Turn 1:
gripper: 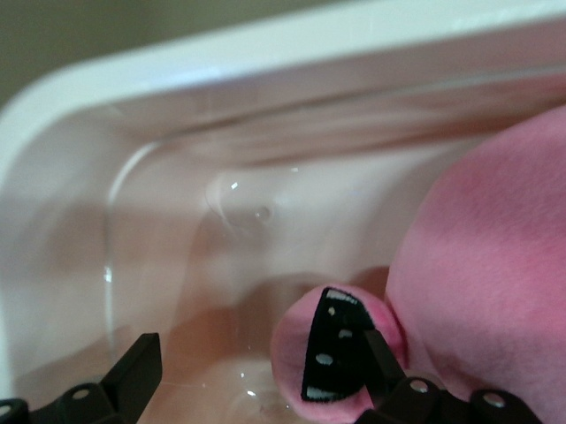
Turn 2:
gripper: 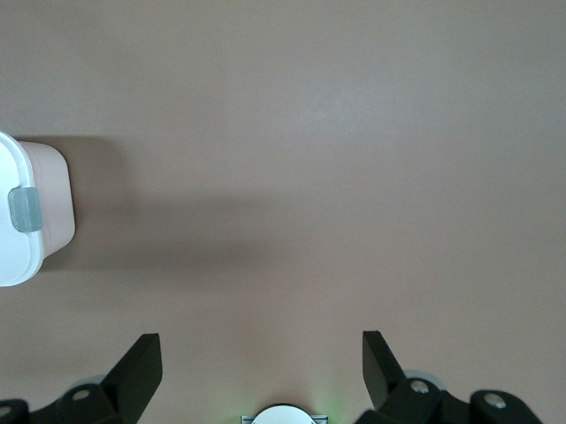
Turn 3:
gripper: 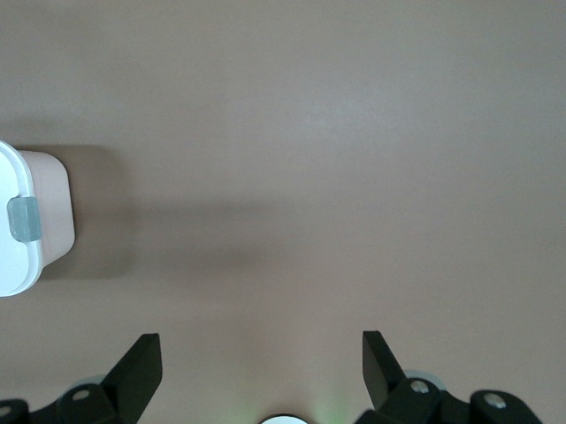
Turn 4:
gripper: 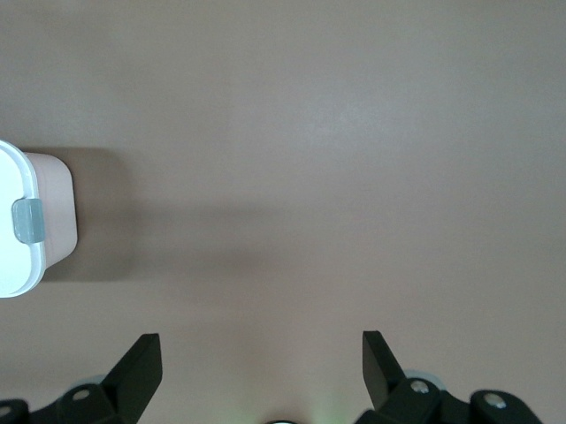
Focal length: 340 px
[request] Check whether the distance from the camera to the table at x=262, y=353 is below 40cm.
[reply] No
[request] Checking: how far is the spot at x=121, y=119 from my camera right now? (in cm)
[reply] 61.4cm
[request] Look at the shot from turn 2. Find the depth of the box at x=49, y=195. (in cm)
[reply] 54.5cm
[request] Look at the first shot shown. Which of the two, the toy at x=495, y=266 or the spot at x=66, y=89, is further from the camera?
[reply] The toy at x=495, y=266
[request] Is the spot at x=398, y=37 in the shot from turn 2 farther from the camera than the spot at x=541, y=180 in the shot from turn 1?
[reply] Yes
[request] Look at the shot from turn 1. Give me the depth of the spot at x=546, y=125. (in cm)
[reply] 12.7cm
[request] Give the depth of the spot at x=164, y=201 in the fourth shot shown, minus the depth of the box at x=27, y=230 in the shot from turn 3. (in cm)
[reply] 15.2cm
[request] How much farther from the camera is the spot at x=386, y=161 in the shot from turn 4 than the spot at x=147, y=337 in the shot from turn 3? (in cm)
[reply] 46.0cm
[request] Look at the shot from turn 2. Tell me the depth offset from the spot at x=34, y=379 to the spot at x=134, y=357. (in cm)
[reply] -59.1cm
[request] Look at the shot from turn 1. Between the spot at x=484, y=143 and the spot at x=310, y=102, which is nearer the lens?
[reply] The spot at x=310, y=102
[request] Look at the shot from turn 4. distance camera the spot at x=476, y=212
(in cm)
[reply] 63.6cm
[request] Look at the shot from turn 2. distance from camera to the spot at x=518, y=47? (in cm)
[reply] 58.8cm
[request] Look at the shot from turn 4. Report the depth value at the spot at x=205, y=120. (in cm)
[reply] 61.4cm
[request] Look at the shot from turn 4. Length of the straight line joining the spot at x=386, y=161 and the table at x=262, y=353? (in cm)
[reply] 44.7cm
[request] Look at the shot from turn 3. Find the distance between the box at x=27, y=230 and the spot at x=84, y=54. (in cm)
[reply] 32.1cm
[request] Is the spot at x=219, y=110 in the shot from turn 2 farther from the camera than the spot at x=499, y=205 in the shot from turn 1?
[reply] Yes
